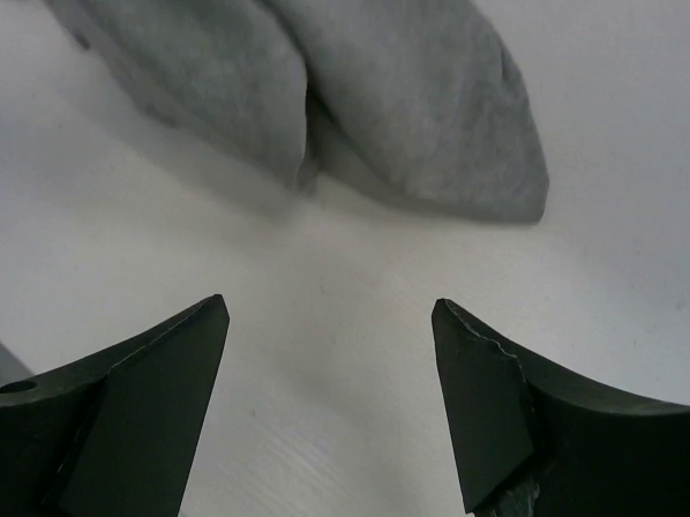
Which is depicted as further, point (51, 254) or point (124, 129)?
point (124, 129)

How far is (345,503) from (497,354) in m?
0.212

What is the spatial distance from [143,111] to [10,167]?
10.3cm

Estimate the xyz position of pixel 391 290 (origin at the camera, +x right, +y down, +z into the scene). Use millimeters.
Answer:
(30, 21, 294)

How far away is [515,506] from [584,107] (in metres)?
0.317

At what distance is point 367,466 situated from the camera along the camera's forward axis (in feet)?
0.881

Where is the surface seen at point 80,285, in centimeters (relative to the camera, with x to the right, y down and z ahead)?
(-17.8, 1.8, 30.2)

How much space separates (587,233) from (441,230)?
97 mm

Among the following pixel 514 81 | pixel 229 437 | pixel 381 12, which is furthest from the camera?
pixel 514 81

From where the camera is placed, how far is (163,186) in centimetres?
31.8

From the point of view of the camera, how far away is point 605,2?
1.112 ft

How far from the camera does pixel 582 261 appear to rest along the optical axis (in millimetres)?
293

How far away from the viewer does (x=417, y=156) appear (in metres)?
0.268

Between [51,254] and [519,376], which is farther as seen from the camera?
[51,254]

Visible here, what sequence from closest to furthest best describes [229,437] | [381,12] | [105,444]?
[105,444] < [381,12] < [229,437]

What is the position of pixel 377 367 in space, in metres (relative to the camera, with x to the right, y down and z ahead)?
(0.021, 0.068, 0.282)

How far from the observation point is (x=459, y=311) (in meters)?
0.133

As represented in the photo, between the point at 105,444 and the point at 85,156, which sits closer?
the point at 105,444

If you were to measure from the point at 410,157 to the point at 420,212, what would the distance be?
49mm

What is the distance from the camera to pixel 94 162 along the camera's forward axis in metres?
0.324

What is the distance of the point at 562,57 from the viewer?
329 millimetres

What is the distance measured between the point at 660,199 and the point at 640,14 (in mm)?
148

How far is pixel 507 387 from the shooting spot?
82 mm
